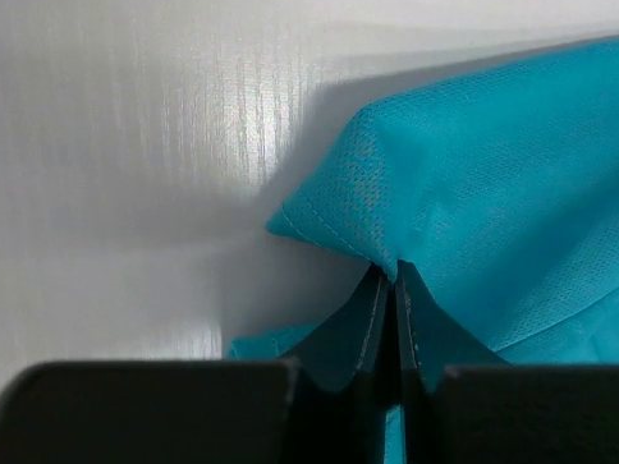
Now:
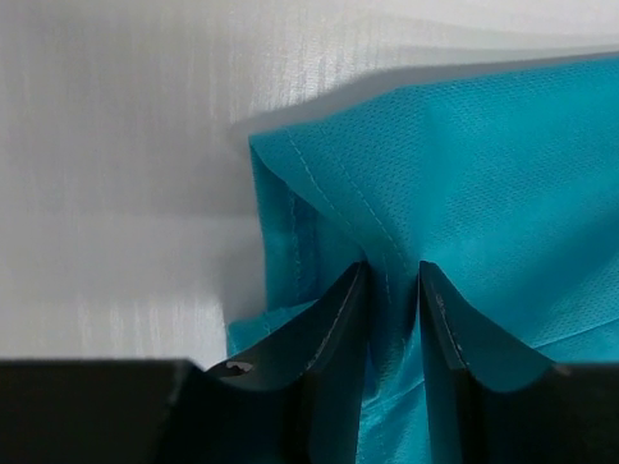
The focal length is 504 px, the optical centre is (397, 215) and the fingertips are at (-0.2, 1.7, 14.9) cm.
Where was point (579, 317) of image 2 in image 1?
[547, 311]
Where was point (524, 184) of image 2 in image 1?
[484, 183]
